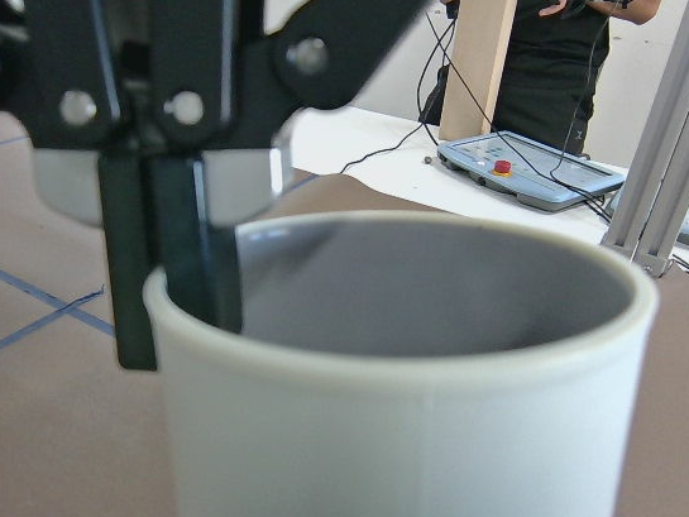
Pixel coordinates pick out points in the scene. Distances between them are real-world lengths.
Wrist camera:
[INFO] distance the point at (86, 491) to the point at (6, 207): 424 millimetres
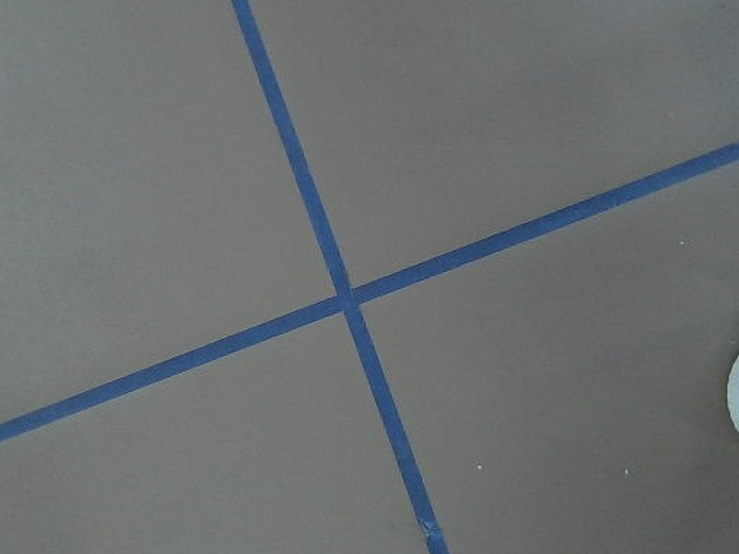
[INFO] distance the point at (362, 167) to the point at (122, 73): 162 millimetres
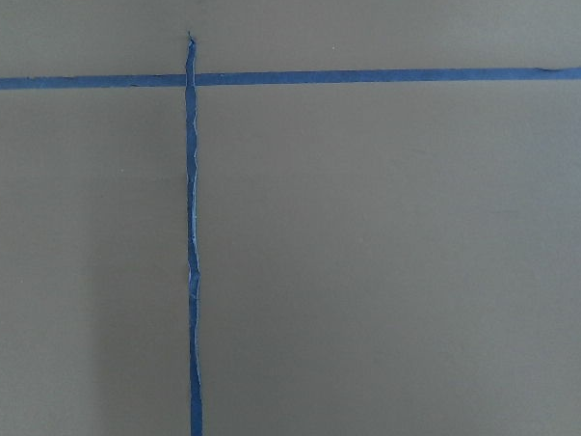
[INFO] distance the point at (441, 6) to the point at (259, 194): 218 millimetres
